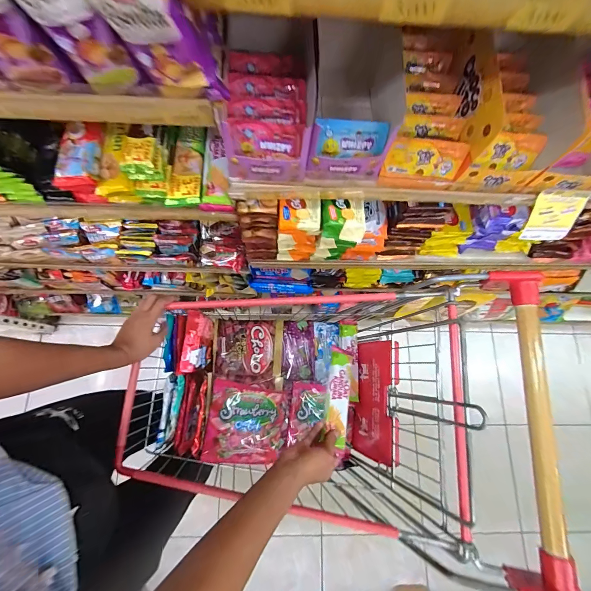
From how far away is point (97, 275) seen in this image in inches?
36.67

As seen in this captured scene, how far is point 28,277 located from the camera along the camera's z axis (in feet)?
3.014

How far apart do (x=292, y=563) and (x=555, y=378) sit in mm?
1449

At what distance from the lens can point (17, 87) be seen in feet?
0.997

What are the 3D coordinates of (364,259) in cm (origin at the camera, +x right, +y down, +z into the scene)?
(15.9, -8.2, 70.5)

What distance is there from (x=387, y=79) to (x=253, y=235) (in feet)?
1.068

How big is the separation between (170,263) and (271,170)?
413 millimetres

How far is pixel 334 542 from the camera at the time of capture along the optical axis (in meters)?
1.220

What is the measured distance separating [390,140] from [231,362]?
570mm

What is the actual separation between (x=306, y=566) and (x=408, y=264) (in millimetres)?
1218

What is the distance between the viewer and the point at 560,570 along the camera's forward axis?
38.3cm

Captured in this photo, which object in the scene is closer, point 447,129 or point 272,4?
point 272,4

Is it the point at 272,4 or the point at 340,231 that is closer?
the point at 272,4

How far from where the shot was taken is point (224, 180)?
49.5 centimetres

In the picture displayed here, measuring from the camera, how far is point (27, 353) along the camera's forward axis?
39.5cm

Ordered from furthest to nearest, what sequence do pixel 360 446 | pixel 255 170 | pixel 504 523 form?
pixel 504 523 → pixel 360 446 → pixel 255 170

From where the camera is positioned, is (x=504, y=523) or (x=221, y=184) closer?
(x=221, y=184)

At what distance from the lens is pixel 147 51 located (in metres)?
0.253

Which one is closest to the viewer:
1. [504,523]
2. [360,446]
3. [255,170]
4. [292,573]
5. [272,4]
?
[272,4]

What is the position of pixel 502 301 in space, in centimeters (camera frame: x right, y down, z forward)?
(81.1, 2.2, 119.9)

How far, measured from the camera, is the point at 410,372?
4.291 ft

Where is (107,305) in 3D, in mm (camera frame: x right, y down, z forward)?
(-759, 39, 1234)

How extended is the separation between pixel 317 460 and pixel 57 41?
58.1cm
